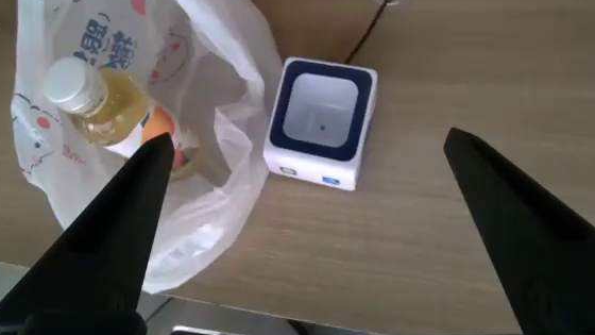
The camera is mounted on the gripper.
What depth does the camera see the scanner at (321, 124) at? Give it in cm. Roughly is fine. Estimated at 33 centimetres.
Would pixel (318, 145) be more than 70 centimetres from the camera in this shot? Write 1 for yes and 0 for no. 0
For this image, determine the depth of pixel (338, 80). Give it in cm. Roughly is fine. About 33 centimetres.
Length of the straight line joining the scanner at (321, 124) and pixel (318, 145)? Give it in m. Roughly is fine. ~0.02 metres
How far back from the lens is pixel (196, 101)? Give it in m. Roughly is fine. It's about 0.41 metres away.
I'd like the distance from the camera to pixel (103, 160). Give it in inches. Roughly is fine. Roughly 13 inches from the viewpoint.
